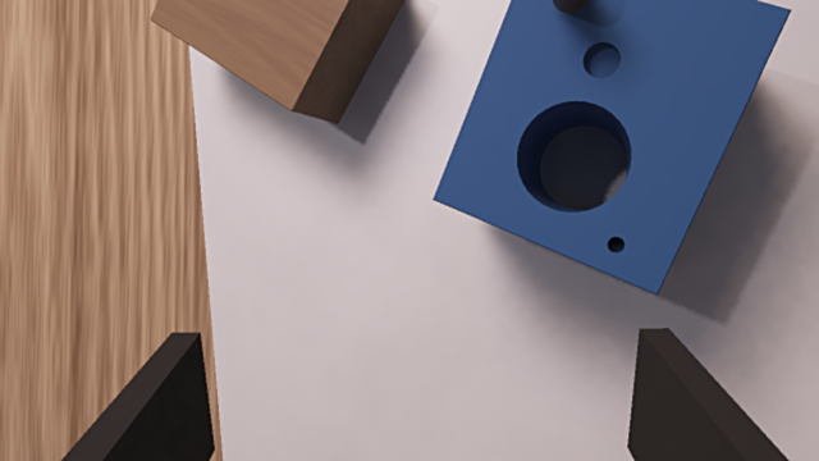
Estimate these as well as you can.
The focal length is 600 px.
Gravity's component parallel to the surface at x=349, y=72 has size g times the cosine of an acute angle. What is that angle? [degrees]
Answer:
0
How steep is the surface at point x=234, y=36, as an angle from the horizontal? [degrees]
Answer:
0
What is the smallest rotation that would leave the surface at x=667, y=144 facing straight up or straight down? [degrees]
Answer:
0
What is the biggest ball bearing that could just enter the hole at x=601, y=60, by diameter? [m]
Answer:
0.012
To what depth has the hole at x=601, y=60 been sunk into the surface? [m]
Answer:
0.005
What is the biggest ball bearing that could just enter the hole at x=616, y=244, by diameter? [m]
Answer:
0.006
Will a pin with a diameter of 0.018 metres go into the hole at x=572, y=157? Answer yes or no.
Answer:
Yes.
